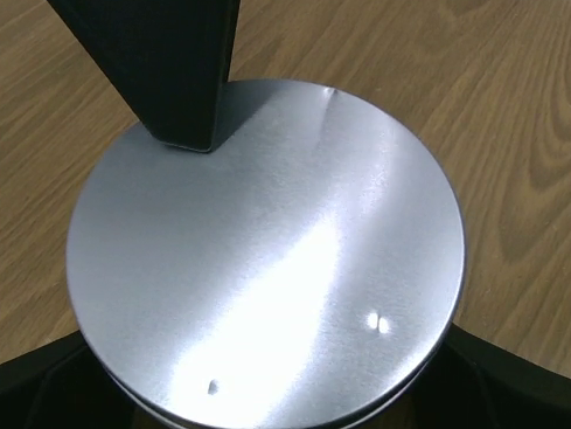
Tell me how far the end effector's fingertips are from the silver lid at 265,284.
A) 0.063 m
B) 0.099 m
C) 0.041 m
D) 0.026 m
Answer:
A
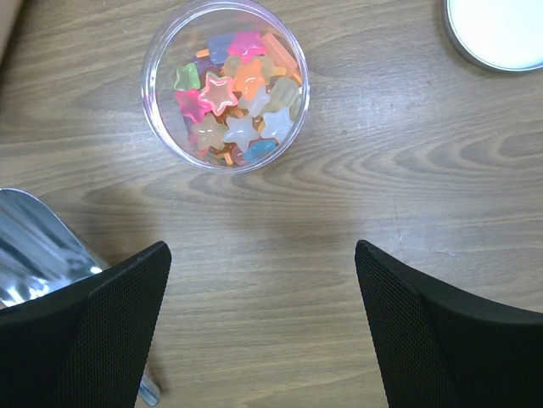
Tell me how far the end effector's fingertips are from the round silver metal lid at 496,34.
A) 0.642 m
B) 0.191 m
C) 0.350 m
Answer:
B
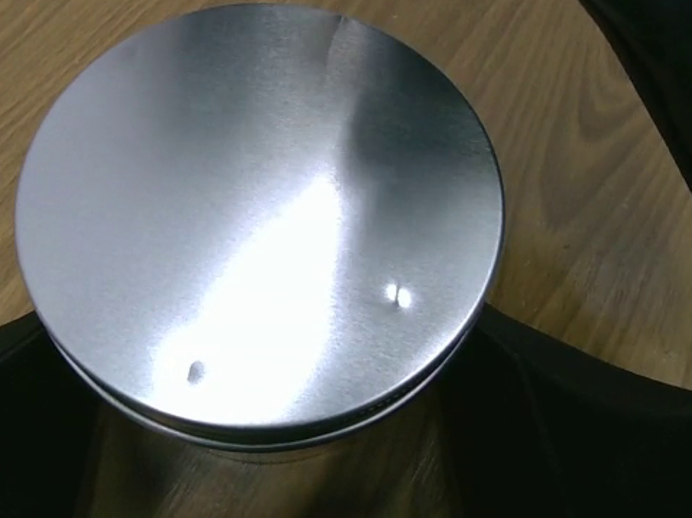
Tell me how far the end effector's fingertips are from the silver lid at 259,204.
A) 0.015 m
B) 0.124 m
C) 0.030 m
D) 0.061 m
Answer:
D
